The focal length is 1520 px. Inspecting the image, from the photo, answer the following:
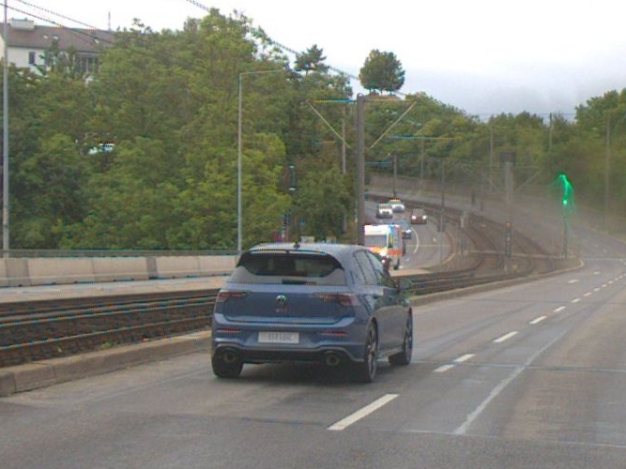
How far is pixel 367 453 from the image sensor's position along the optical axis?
10.8 metres

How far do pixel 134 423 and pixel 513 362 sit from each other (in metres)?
7.72

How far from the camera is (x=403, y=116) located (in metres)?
52.0

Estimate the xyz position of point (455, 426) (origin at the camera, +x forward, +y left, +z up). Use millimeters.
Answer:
(12710, -1200, -1545)

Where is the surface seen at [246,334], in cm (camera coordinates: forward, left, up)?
(1536, 66, -96)

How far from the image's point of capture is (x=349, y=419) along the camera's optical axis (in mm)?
12822

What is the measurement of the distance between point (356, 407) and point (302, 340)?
172 cm

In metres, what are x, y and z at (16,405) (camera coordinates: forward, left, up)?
(13.50, 2.56, -1.42)

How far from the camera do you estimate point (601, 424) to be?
1278 cm

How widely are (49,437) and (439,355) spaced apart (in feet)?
31.1

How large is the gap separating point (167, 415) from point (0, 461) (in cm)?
295

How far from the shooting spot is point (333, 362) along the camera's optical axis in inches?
609

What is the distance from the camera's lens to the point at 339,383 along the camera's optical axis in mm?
15937

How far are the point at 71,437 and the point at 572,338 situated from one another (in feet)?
46.7

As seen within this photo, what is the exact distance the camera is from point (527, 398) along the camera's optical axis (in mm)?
14812

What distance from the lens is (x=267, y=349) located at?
15271 millimetres

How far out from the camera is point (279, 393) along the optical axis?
14.8 metres

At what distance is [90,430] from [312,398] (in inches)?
120
